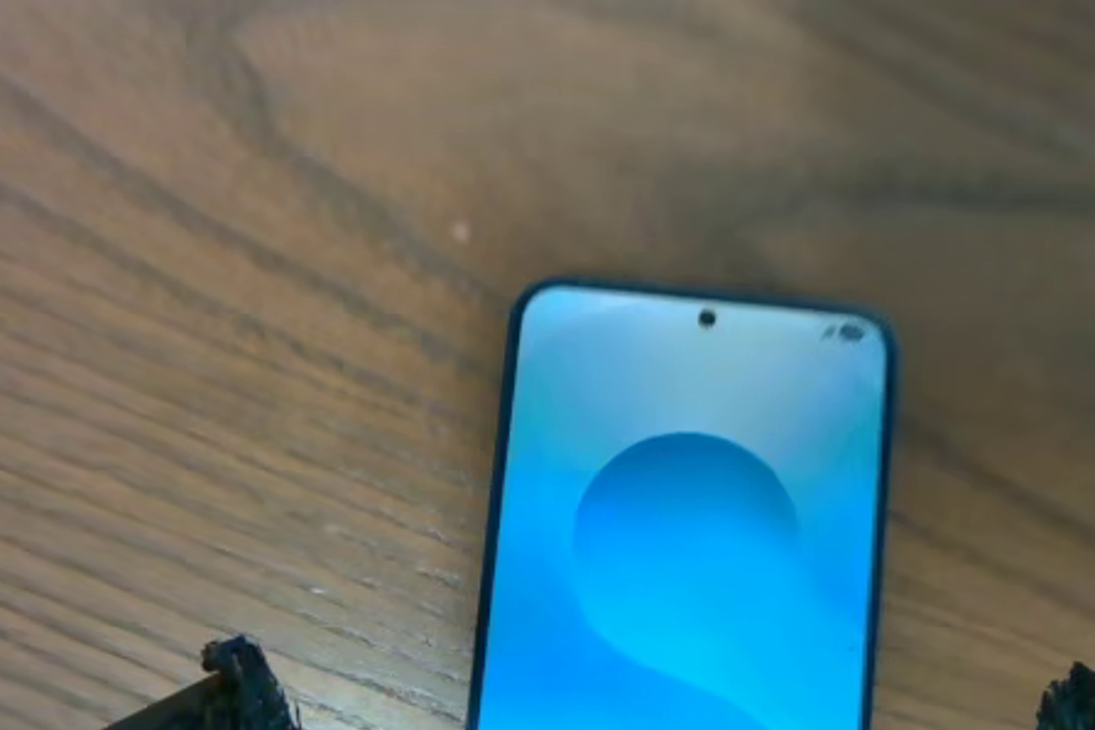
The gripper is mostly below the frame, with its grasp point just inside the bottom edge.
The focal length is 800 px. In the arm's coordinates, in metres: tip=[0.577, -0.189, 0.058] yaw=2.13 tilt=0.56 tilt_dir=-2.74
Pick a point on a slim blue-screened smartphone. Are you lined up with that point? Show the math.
Slim blue-screened smartphone: at (674, 669)
Going straight down, the gripper lands at: (628, 651)
Gap right in the picture ~ 0.008 m
Gap up in the picture ~ -0.004 m
Picture right, in the arm's axes = (cos(yaw), sin(yaw)) = (cos(2.13), sin(2.13)) = (-0.531, 0.848)
Picture up, in the arm's axes = (-sin(yaw), cos(yaw)) = (-0.848, -0.531)
Move = gap right * picture right + gap up * picture up = 0.008 * (-0.531, 0.848) + (-0.004) * (-0.848, -0.531) = (-0.001, 0.009) m
Goal = tip + move = (0.577, -0.189) + (-0.001, 0.009) = (0.576, -0.180) m
Length of the move = sqrt((-0.001)**2 + 0.009**2) = 0.009 m
Lined up (within 0.02 m)? 0.009 < 0.02, so yes
